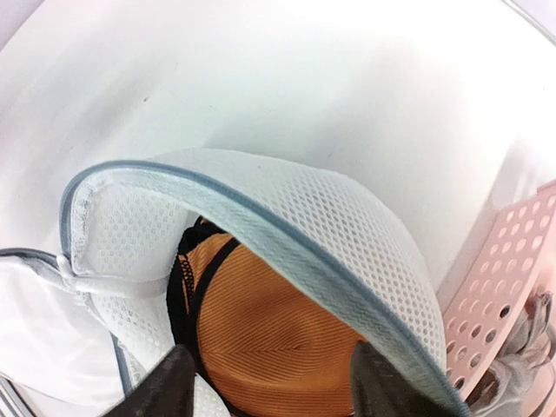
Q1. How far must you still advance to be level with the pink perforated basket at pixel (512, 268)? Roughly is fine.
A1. 0.04 m.

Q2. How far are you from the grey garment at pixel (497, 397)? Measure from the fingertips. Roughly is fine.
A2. 0.15 m.

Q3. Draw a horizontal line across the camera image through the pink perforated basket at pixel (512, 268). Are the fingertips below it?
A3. Yes.

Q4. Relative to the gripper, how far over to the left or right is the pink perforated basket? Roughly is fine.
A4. 0.14 m to the right.

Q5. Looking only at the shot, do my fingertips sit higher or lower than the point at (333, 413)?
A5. Higher.

